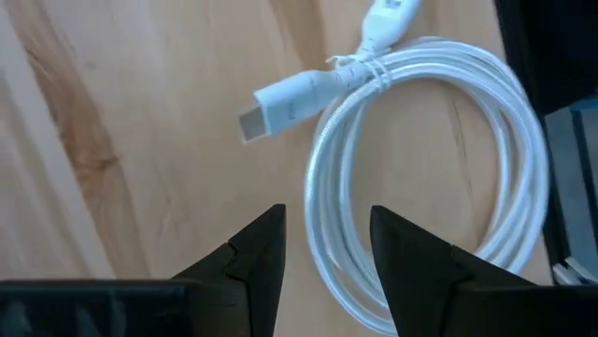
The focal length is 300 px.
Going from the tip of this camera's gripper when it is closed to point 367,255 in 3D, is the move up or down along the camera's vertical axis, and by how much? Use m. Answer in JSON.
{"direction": "down", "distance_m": 0.021}

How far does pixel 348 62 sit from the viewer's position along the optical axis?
0.13 m

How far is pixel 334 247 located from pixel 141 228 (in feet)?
0.26

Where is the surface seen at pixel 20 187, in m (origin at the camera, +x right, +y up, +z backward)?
(-0.099, -0.006, -0.105)

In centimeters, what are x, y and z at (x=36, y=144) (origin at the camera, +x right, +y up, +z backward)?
(-9.4, 0.9, -10.7)

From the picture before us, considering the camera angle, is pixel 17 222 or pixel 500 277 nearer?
pixel 500 277

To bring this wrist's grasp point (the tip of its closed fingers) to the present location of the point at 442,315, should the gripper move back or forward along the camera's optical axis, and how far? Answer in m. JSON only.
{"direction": "back", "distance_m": 0.051}

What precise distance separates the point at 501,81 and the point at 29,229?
0.679ft

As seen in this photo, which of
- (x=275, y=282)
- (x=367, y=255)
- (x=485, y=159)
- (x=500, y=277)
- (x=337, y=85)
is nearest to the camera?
(x=500, y=277)

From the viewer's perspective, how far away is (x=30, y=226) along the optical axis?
0.350ft

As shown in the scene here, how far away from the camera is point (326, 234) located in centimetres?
13.3

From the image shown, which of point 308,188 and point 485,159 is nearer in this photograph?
point 308,188

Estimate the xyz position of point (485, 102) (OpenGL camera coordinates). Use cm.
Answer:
(9.3, 3.5, -15.2)

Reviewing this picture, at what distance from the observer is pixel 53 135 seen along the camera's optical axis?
10.8 cm

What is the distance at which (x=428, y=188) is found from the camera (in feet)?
0.54

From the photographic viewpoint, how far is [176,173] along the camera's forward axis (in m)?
0.12

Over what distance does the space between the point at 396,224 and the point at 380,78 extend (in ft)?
0.23

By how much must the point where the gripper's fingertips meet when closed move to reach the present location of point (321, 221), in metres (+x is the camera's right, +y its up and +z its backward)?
(-0.001, -0.003, -0.021)

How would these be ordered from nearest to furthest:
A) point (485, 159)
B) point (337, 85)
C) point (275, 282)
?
point (275, 282) < point (337, 85) < point (485, 159)

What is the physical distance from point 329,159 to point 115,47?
9.4cm

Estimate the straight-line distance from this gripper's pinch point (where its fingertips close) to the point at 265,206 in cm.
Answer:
3.7

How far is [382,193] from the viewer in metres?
0.15

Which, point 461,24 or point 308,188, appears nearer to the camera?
point 308,188

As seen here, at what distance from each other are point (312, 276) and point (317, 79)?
0.295 ft

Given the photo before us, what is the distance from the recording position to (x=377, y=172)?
15.3 cm

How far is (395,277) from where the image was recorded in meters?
0.08

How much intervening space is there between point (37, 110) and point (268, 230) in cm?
9.6
